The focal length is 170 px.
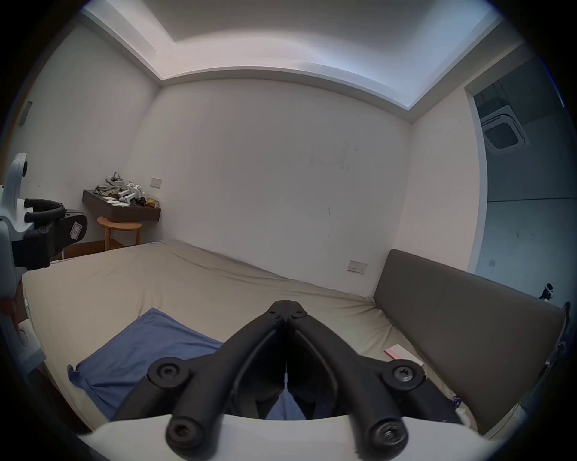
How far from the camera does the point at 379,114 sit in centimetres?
130.3

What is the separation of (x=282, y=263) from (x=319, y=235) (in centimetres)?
39.1

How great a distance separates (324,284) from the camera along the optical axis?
1428 millimetres

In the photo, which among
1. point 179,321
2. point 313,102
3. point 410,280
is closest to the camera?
point 179,321

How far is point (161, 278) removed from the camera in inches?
29.81

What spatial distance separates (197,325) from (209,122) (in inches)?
68.69

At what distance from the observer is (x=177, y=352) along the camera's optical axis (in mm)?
385

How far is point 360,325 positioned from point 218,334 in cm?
81.2

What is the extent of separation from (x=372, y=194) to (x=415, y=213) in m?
0.411

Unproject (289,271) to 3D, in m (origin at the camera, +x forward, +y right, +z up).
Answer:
(1.433, 0.010, -0.346)

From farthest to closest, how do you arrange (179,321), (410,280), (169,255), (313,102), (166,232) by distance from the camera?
1. (166,232)
2. (313,102)
3. (169,255)
4. (410,280)
5. (179,321)

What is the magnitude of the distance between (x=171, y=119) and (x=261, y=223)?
166.5 cm

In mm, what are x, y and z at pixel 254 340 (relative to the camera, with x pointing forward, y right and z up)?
(67, -16, -51)

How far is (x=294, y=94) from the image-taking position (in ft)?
4.357

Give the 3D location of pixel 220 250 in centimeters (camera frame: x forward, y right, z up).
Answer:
(145.1, -61.7, -17.8)

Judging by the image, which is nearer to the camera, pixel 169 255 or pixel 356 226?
pixel 169 255

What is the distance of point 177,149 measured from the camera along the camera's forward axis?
1412 mm

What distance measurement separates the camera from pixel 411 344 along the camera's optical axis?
27.18 inches

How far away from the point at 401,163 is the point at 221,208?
174.0 centimetres

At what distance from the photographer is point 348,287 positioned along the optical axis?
1420 mm

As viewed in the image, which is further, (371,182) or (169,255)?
(371,182)

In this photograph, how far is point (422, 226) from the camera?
3.389 ft

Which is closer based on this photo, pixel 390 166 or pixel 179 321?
pixel 179 321
